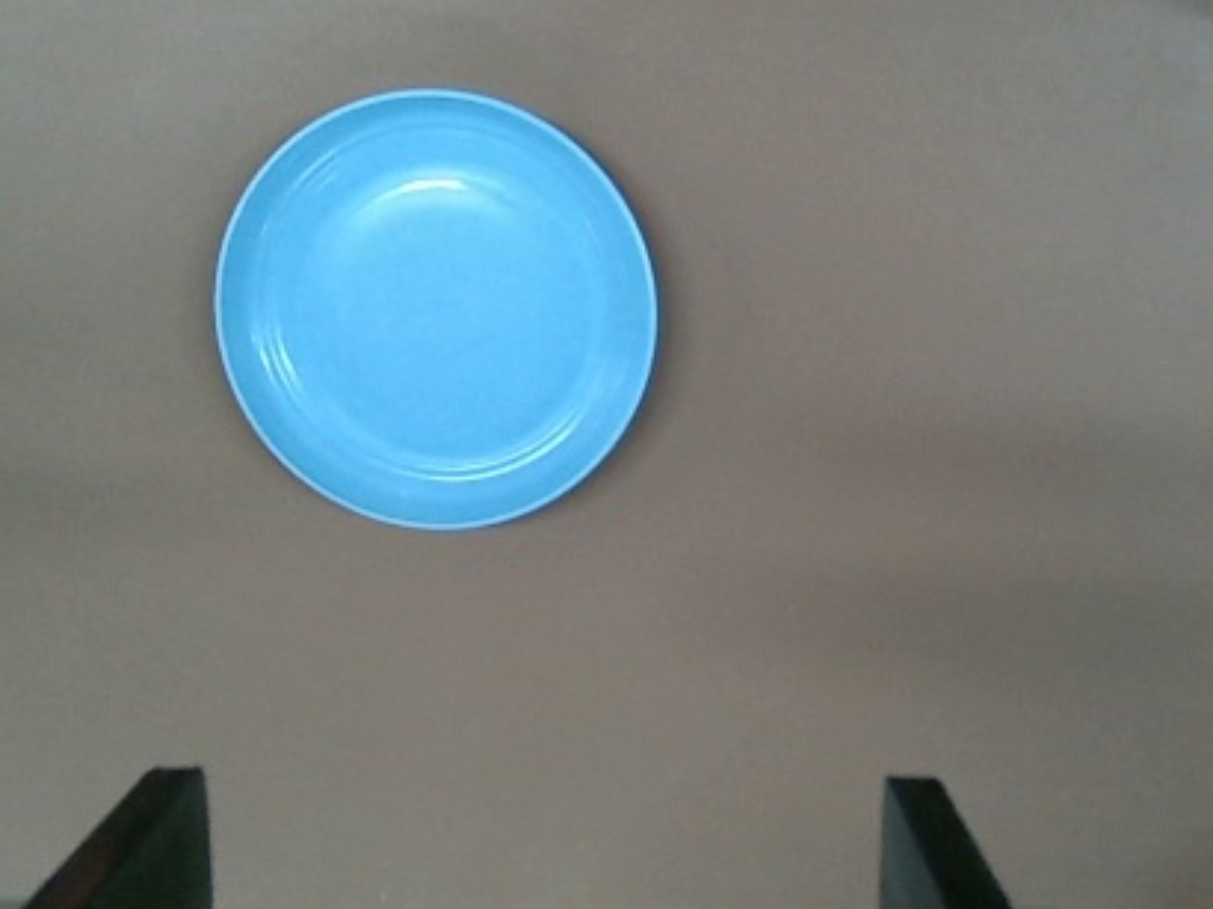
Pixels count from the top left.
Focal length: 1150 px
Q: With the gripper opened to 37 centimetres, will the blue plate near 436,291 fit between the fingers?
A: yes
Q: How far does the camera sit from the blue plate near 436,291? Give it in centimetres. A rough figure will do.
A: 53 centimetres
